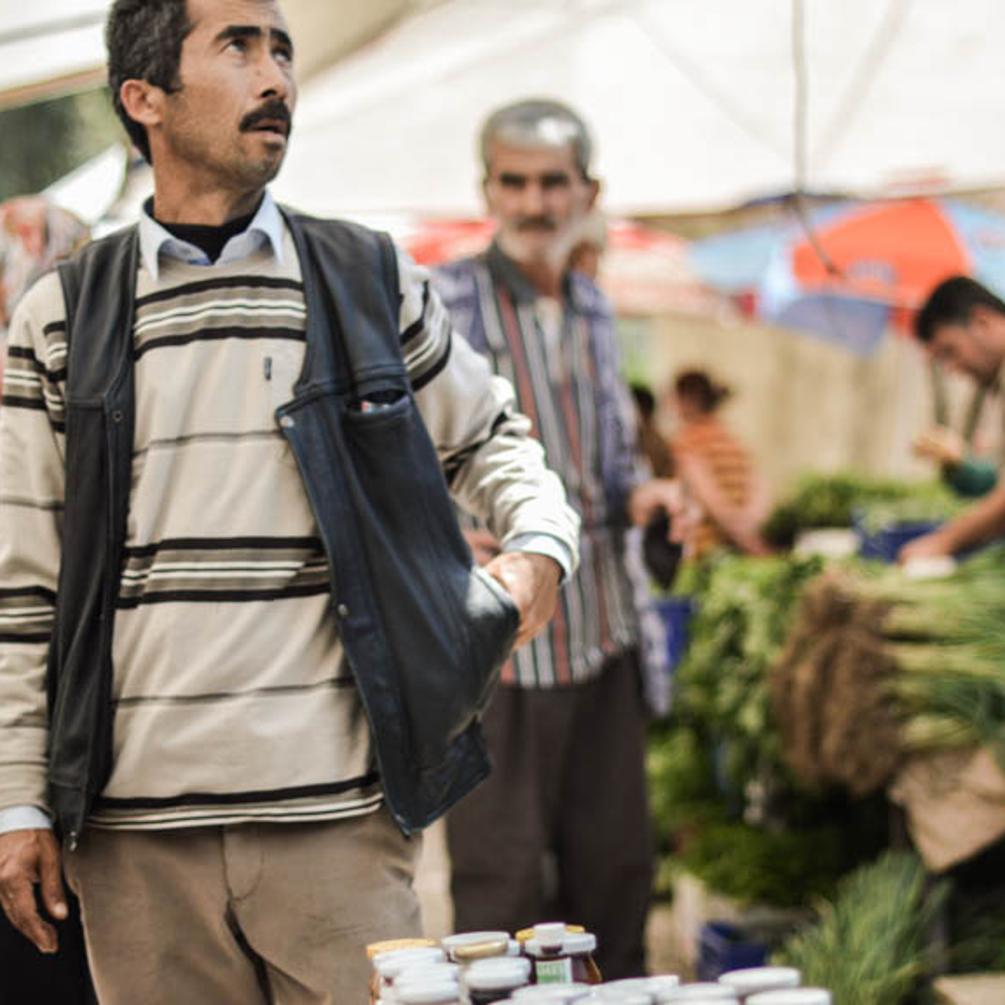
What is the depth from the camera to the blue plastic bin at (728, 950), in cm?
444.1
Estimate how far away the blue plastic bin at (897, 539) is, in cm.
521.9
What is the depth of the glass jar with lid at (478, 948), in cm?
166.3
